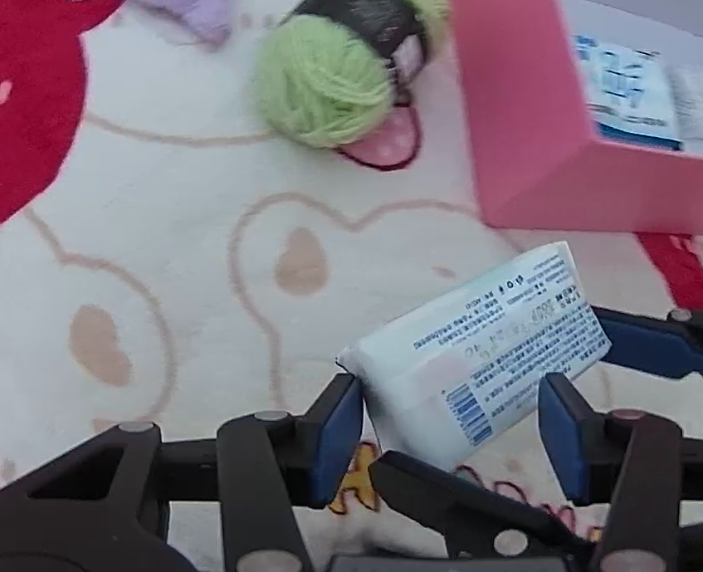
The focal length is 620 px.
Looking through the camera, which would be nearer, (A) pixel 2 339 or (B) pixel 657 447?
(B) pixel 657 447

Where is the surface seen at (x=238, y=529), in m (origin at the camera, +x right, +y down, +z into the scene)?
(-0.015, 0.031, 0.074)

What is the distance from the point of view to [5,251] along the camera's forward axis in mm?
255

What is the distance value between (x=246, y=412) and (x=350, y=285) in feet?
0.267

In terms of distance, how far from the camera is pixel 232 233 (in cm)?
29.6

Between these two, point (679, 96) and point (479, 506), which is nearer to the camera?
point (479, 506)

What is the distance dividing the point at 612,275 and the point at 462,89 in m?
0.147

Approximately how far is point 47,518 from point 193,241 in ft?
0.742

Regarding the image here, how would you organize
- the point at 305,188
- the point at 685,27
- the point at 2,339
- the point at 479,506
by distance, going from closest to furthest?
the point at 479,506
the point at 2,339
the point at 305,188
the point at 685,27

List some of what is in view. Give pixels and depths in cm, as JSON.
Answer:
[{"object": "white tissue pack", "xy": [483, 358], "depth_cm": 15.5}, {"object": "bed", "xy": [151, 246], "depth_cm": 28.1}, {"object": "pink box", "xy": [616, 183], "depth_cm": 29.1}]

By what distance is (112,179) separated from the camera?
0.284 m

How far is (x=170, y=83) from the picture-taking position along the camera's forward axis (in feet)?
1.011

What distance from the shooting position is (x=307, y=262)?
30.3 cm

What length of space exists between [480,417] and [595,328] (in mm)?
49

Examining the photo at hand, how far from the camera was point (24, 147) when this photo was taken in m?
0.272

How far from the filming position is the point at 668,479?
7.5cm

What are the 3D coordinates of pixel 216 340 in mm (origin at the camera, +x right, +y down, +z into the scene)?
(-62, 25, 277)

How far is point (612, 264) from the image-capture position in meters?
0.359
